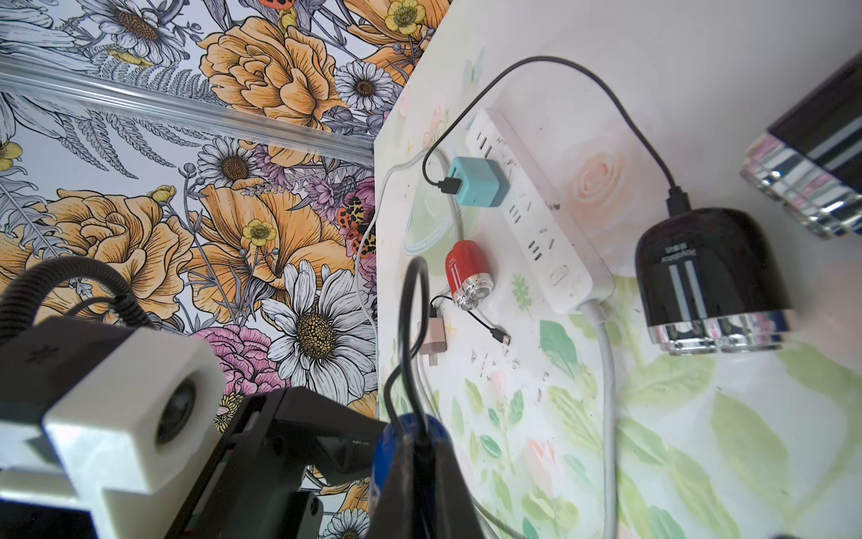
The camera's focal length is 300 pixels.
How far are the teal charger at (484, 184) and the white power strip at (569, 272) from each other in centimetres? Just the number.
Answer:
10.2
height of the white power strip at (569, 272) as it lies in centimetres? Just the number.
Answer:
2.6
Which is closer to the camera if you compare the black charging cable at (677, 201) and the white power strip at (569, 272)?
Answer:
black charging cable
